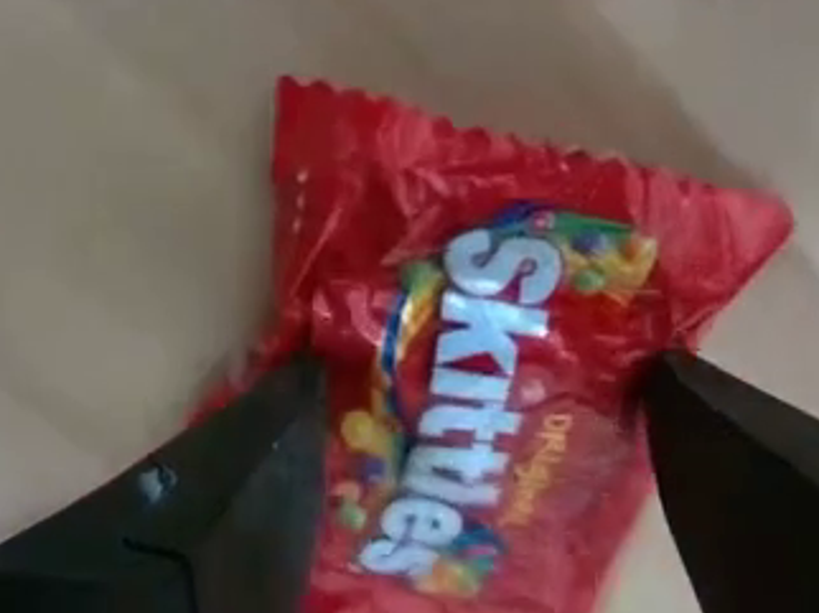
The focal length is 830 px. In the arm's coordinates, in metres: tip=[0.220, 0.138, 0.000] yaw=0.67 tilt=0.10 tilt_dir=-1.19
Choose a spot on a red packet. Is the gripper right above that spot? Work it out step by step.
Red packet: at (481, 415)
Where the gripper would land: (509, 395)
Offset right in the image ≈ -0.004 m
Offset up in the image ≈ -0.003 m
Image right, in the arm's axes = (cos(yaw), sin(yaw)) = (cos(0.67), sin(0.67)) = (0.784, 0.621)
Image up, in the arm's axes = (-sin(yaw), cos(yaw)) = (-0.621, 0.784)
Move = offset right × image right + offset up × image up = -0.004 × (0.784, 0.621) + (-0.003) × (-0.621, 0.784) = (-0.001, -0.005) m
Target = tip + move = (0.220, 0.138) + (-0.001, -0.005) = (0.219, 0.133) m
Distance to move = √((-0.001)² + (-0.005)²) = 0.005 m
Lined up (within 0.02 m)? 0.005 < 0.02, so yes
